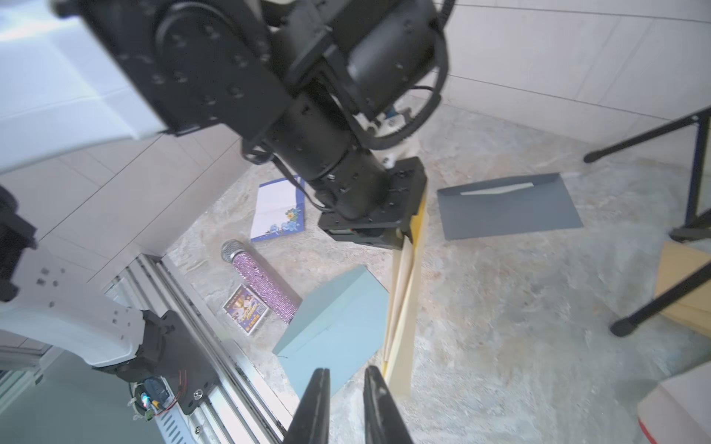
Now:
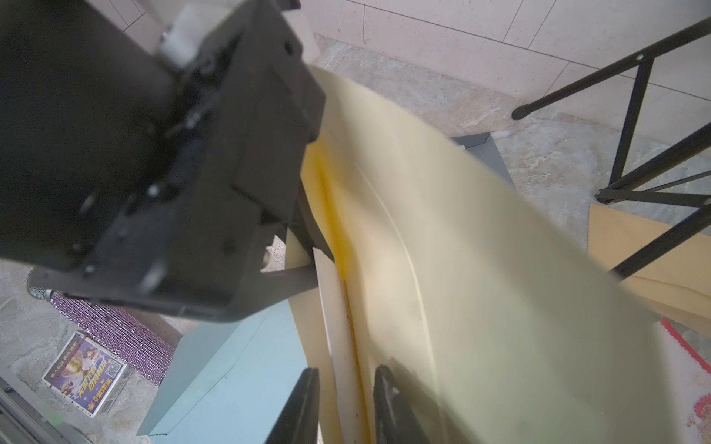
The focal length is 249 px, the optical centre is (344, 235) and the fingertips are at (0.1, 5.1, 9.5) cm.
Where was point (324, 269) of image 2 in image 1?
[406, 248]
